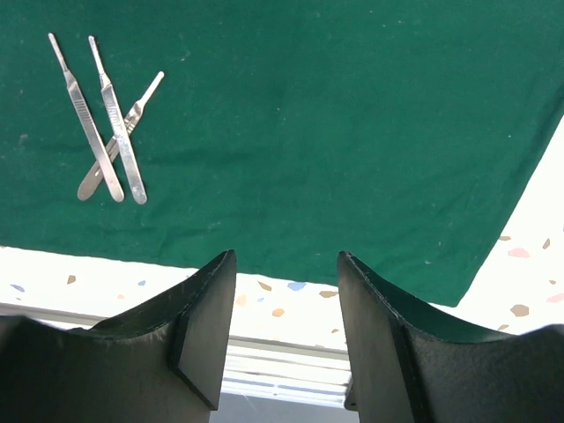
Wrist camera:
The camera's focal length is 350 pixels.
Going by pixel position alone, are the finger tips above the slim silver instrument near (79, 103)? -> No.
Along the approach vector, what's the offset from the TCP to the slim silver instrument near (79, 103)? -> Roughly 5.4 inches.
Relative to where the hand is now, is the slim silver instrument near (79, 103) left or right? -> Left.
